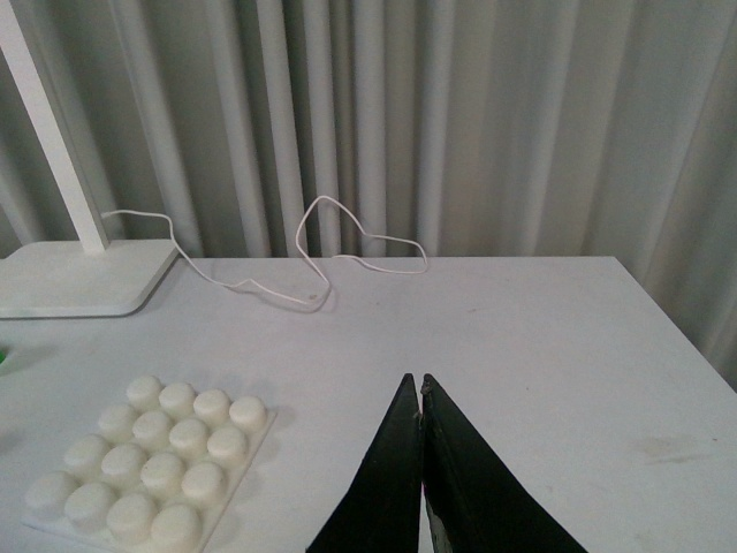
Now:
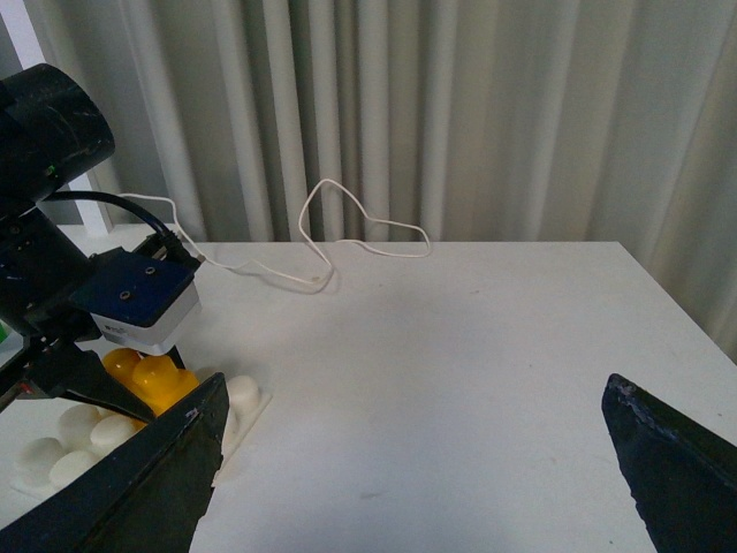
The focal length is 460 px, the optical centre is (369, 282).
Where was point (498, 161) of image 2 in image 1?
[494, 176]
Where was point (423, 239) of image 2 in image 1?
[420, 254]
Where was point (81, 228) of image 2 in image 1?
[77, 244]
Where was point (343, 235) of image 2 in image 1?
[340, 250]
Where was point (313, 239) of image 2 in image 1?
[310, 254]
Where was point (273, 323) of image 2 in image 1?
[271, 344]
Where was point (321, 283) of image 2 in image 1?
[319, 302]
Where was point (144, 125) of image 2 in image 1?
[140, 141]
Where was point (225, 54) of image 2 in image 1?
[220, 72]
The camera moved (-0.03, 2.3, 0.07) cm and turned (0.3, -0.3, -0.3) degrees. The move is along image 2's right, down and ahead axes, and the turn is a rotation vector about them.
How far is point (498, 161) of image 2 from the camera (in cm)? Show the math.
Same point in image 1: (494, 176)
Lens distortion: small
With the camera's turn undone = (494, 176) rotated by (-0.3, 0.3, 0.3) degrees = (497, 179)
Shift in y = 179 − 161 = 18 px
Pixels from centre = 179 − 282 = -103 px
Depth = (focal length × move down − pixels from centre × move ahead) / shift = (460 × 2.3 − (-103) × 0.07) / 18 = (1058 − (-7.21)) / 18 = 1065.21 / 18 = 59.2 cm
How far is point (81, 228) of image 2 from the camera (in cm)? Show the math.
Same point in image 1: (77, 244)
Lens distortion: small
With the camera's turn undone = (77, 244) rotated by (-0.3, 0.3, 0.3) degrees = (81, 245)
Shift in y = 245 − 228 = 17 px
Pixels from centre = 245 − 282 = -37 px
Depth = (focal length × move down − pixels from centre × move ahead) / shift = (460 × 2.3 − (-37) × 0.07) / 17 = (1058 − (-2.59)) / 17 = 1060.59 / 17 = 62.4 cm
